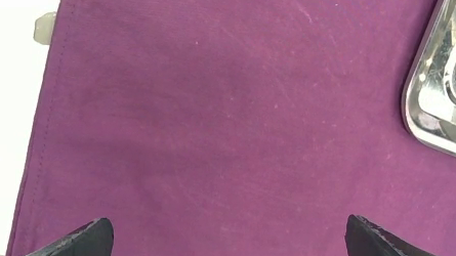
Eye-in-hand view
How much distance separates the camera from the purple cloth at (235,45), in m?

~0.229 meters

